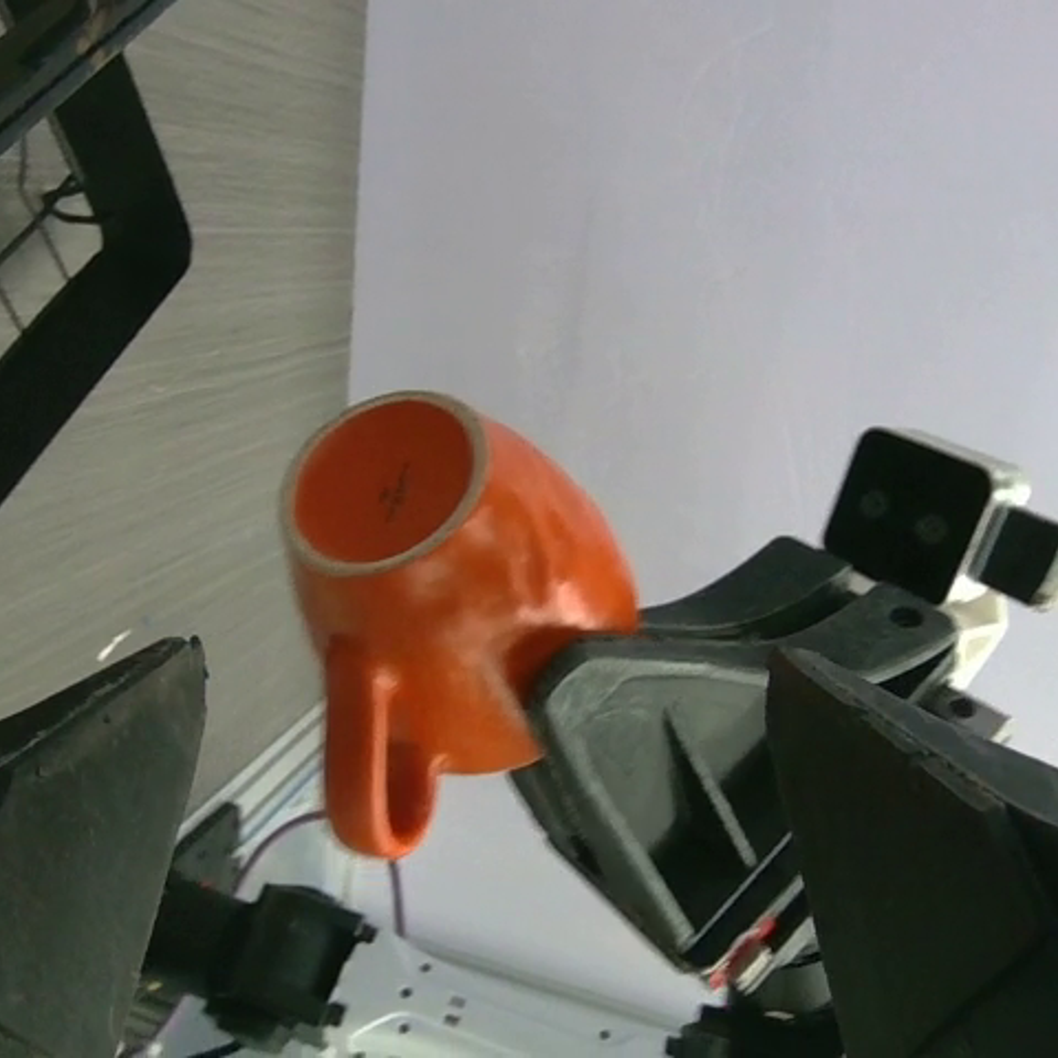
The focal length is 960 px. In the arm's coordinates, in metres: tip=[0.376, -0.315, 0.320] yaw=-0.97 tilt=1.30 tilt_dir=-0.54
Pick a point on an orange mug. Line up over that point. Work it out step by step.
Orange mug: at (448, 541)
Spot straight below the gripper: (436, 641)
Gap right in the picture ≈ 0.003 m
Gap up in the picture ≈ 0.016 m
Picture right, in the arm's axes = (cos(yaw), sin(yaw)) = (cos(-0.97), sin(-0.97)) = (0.565, -0.825)
Picture up, in the arm's axes = (-sin(yaw), cos(yaw)) = (0.825, 0.565)
Move = gap right · picture right + gap up · picture up = 0.003 · (0.565, -0.825) + 0.016 · (0.825, 0.565) = (0.015, 0.007) m
Goal = tip + move = (0.376, -0.315) + (0.015, 0.007) = (0.391, -0.308) m
Distance to move = √(0.015² + 0.007²) = 0.017 m
Already lined up (within 0.02 m)? 0.017 < 0.02, so yes
